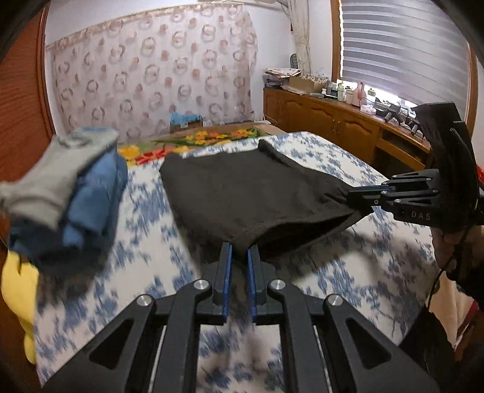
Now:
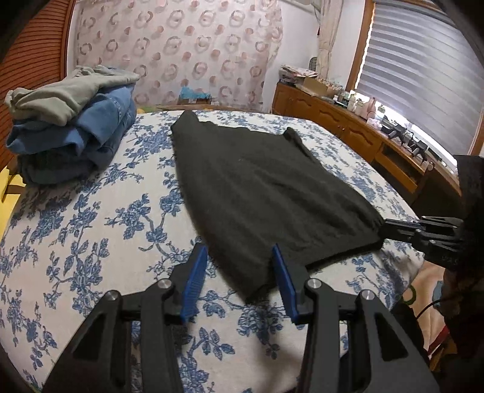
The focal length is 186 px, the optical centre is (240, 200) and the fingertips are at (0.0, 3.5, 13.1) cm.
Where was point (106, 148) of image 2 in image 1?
[106, 229]
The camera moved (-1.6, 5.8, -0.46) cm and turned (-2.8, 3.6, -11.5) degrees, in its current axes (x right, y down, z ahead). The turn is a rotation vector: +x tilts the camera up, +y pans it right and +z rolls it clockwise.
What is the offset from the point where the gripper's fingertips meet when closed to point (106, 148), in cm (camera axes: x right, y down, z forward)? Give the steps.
In image 1: (106, 229)
Lens distortion: too large to triangulate
Depth: about 18.3 cm
Right of the camera: about -16.9 cm
Down from the camera: about -6.6 cm
From the fingertips = (right, down, depth) - fingertips = (-16.9, -6.6, 18.3) - (0.0, 3.5, 13.1) = (-16.9, -10.1, 5.2) cm
Between the fingers? no
